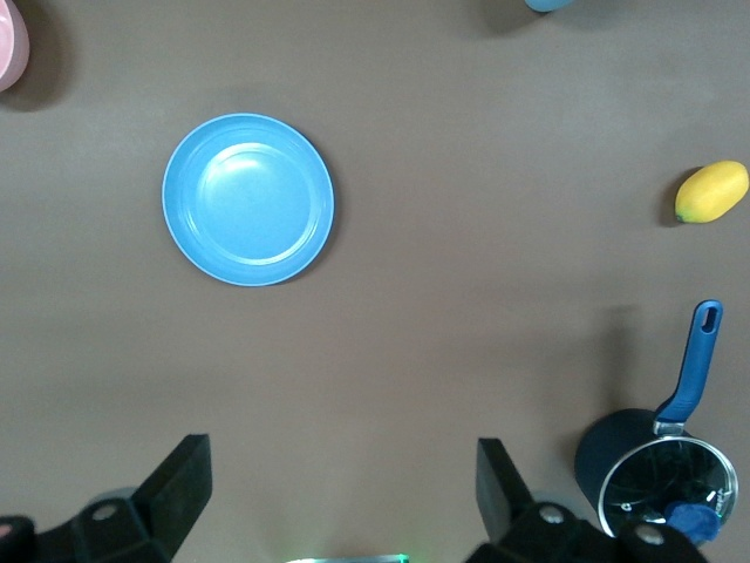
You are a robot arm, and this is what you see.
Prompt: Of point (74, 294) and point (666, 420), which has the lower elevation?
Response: Point (74, 294).

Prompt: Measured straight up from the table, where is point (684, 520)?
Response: Approx. 12.9 cm.

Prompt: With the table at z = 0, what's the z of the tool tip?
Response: Approx. 41.4 cm.

